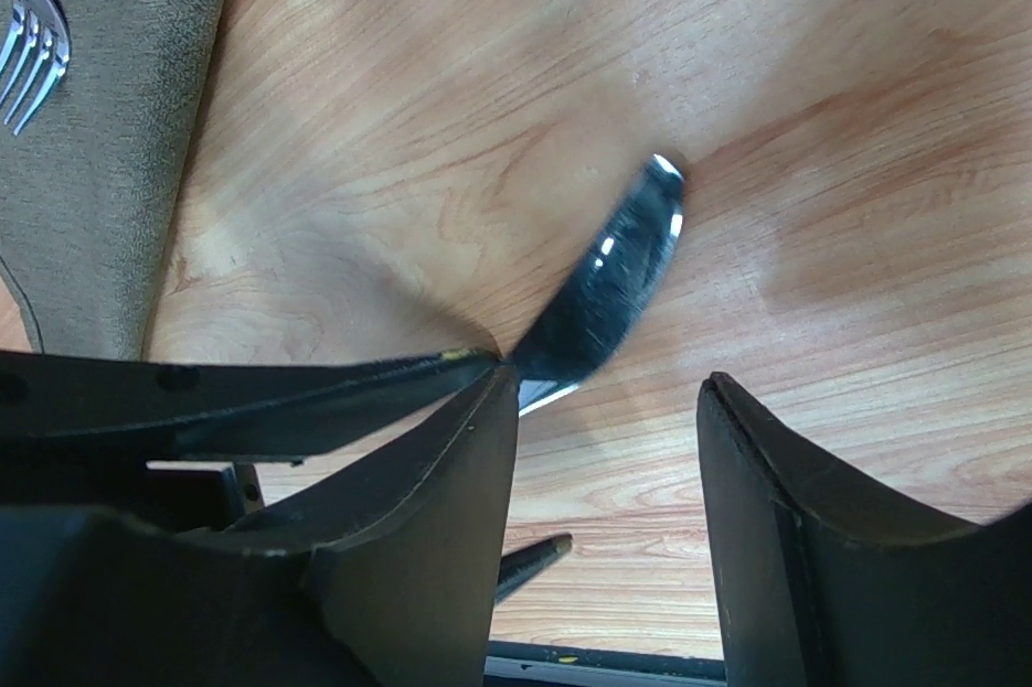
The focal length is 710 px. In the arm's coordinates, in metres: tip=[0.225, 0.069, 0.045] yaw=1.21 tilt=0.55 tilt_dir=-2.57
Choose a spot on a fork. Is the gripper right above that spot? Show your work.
Fork: pixel (29, 38)
Spot straight below the gripper: (667, 301)
Offset right in the picture ≈ -0.222 m
Offset up in the picture ≈ 0.045 m
Picture right, in the arm's axes = (cos(yaw), sin(yaw)) = (cos(1.21), sin(1.21)) = (0.353, 0.936)
Picture up, in the arm's axes = (-sin(yaw), cos(yaw)) = (-0.936, 0.353)
Move = offset right × picture right + offset up × picture up = -0.222 × (0.353, 0.936) + 0.045 × (-0.936, 0.353) = (-0.120, -0.192) m
Goal = tip + move = (0.225, 0.069) + (-0.120, -0.192) = (0.105, -0.123) m
Distance to move = √((-0.120)² + (-0.192)²) = 0.226 m
Lined up (within 0.02 m)? 0.226 ≥ 0.02, so no
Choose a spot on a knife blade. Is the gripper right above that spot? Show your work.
Knife blade: pixel (615, 278)
Spot straight below the gripper: (667, 301)
Offset right in the picture ≈ -0.012 m
Offset up in the picture ≈ 0.004 m
Picture right, in the arm's axes = (cos(yaw), sin(yaw)) = (cos(1.21), sin(1.21)) = (0.353, 0.936)
Picture up, in the arm's axes = (-sin(yaw), cos(yaw)) = (-0.936, 0.353)
Move = offset right × picture right + offset up × picture up = -0.012 × (0.353, 0.936) + 0.004 × (-0.936, 0.353) = (-0.008, -0.010) m
Goal = tip + move = (0.225, 0.069) + (-0.008, -0.010) = (0.217, 0.059) m
Distance to move = √((-0.008)² + (-0.010)²) = 0.013 m
Lined up (within 0.02 m)? 0.013 < 0.02, so yes
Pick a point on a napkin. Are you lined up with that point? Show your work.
Napkin: pixel (93, 120)
Spot straight below the gripper: (667, 301)
Offset right in the picture ≈ -0.201 m
Offset up in the picture ≈ 0.022 m
Picture right, in the arm's axes = (cos(yaw), sin(yaw)) = (cos(1.21), sin(1.21)) = (0.353, 0.936)
Picture up, in the arm's axes = (-sin(yaw), cos(yaw)) = (-0.936, 0.353)
Move = offset right × picture right + offset up × picture up = -0.201 × (0.353, 0.936) + 0.022 × (-0.936, 0.353) = (-0.092, -0.180) m
Goal = tip + move = (0.225, 0.069) + (-0.092, -0.180) = (0.133, -0.111) m
Distance to move = √((-0.092)² + (-0.180)²) = 0.202 m
Lined up (within 0.02 m)? 0.202 ≥ 0.02, so no
